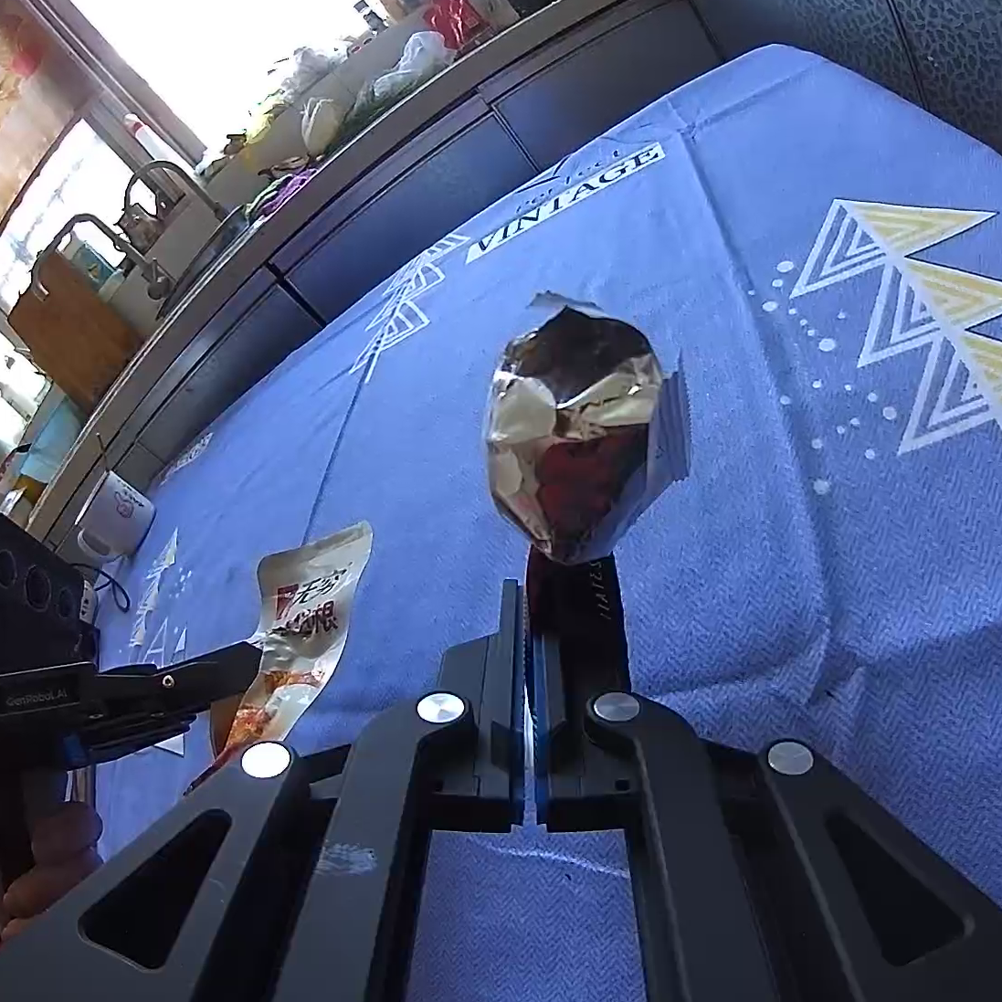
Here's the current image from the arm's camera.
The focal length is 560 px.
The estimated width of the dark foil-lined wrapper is 1.4 inches.
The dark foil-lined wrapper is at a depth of 3.2 inches.
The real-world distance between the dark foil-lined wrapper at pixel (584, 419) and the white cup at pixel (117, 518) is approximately 27.9 inches.
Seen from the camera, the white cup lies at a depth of 22.2 inches.
